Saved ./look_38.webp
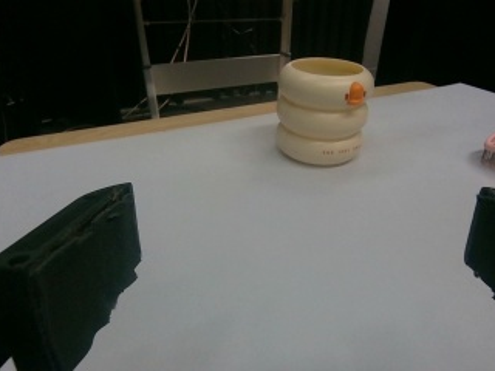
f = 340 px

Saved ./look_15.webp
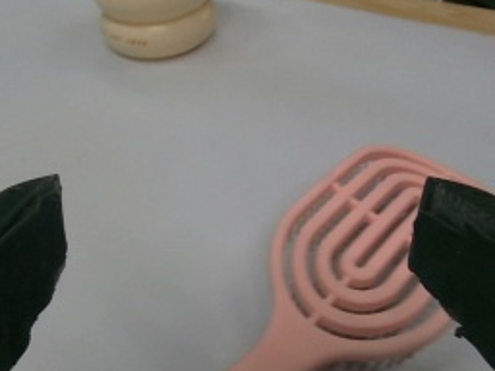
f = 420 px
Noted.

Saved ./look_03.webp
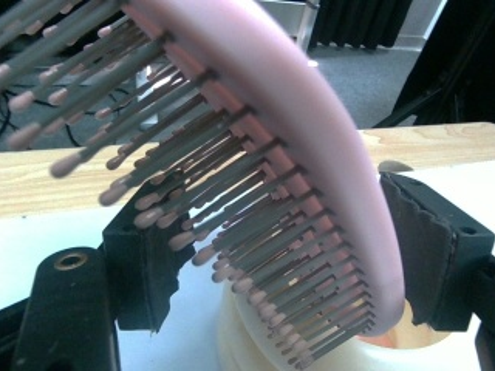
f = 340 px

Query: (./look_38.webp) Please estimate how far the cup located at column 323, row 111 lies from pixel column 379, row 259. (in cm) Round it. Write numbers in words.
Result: Sixteen centimetres
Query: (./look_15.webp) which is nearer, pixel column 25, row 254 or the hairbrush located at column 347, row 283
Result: Pixel column 25, row 254
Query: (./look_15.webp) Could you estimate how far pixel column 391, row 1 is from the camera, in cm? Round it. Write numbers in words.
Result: Forty-six centimetres
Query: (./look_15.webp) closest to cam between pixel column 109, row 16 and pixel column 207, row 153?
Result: Pixel column 207, row 153
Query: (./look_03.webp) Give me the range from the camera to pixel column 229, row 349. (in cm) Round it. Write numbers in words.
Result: Sixteen centimetres
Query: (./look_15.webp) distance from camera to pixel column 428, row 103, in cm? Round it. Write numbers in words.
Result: Thirty centimetres
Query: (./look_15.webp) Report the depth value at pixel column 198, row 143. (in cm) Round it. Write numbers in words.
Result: Twenty-seven centimetres
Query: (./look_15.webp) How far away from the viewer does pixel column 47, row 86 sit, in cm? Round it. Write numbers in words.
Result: Thirty-two centimetres
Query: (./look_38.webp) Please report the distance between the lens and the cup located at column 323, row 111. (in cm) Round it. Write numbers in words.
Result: Thirty-four centimetres
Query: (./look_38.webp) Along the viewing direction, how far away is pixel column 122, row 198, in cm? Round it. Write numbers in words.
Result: Nine centimetres
